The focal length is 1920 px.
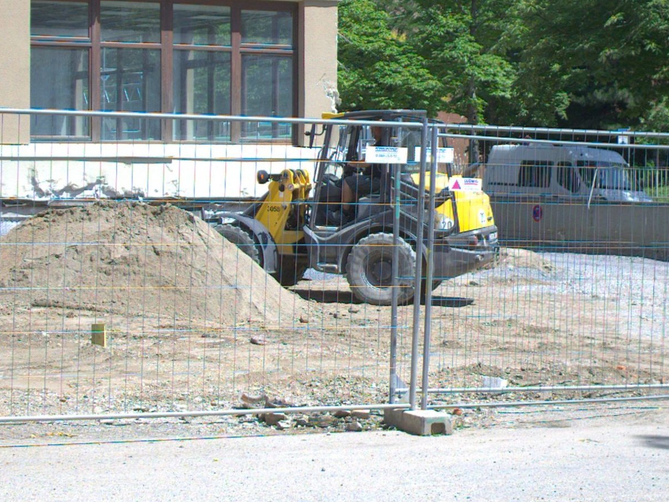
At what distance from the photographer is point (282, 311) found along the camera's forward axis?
21.7 meters

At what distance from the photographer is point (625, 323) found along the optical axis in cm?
2268

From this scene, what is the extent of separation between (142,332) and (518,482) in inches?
349

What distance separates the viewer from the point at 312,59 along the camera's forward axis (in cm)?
3415

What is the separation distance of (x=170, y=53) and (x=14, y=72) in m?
8.47

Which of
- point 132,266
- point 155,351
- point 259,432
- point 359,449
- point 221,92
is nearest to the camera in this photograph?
point 359,449

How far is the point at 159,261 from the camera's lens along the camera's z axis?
2191 cm

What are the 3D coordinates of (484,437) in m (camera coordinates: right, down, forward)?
(0.97, 1.20, 12.42)

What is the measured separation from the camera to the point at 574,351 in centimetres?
1873

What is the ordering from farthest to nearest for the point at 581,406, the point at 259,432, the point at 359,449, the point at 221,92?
the point at 221,92
the point at 581,406
the point at 259,432
the point at 359,449

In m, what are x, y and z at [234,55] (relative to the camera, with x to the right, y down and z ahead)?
(-1.74, -3.39, 33.44)

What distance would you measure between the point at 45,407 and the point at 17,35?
61.7ft

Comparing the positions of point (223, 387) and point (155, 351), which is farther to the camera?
point (155, 351)

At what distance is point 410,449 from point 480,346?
25.1 feet

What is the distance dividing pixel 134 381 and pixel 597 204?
28662mm

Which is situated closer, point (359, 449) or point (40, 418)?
point (359, 449)

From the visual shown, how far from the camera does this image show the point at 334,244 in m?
24.4

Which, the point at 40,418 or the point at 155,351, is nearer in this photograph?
the point at 40,418

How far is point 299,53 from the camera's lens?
111ft

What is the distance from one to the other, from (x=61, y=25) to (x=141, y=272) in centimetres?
1735

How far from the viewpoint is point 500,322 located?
72.7 feet

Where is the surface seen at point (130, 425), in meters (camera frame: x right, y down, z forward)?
(-1.33, 1.12, 12.45)

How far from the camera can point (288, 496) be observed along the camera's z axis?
10010mm
